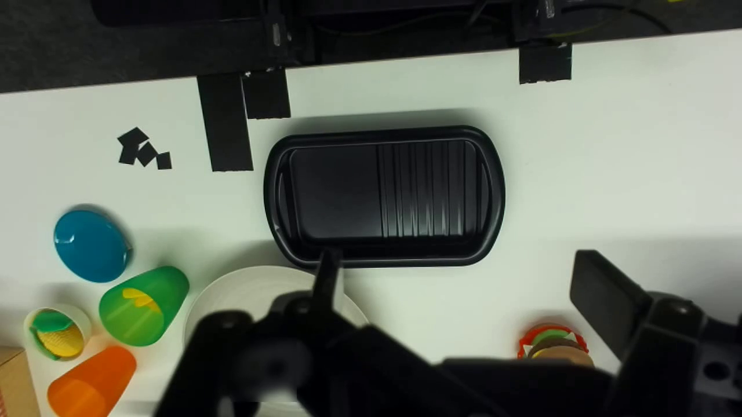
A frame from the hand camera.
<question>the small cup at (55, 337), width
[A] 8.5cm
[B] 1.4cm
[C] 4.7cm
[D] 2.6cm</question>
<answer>A</answer>
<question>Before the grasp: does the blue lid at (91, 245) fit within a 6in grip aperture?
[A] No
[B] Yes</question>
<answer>B</answer>
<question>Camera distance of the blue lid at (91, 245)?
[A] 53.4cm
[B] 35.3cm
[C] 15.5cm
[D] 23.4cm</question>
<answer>A</answer>
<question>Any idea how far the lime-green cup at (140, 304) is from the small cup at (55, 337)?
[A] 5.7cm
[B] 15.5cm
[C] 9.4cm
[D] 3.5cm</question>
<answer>B</answer>
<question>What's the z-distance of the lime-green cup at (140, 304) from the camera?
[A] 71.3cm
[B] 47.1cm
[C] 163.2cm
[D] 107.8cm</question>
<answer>B</answer>
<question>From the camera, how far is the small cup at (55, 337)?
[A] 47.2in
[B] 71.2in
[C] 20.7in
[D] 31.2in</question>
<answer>C</answer>
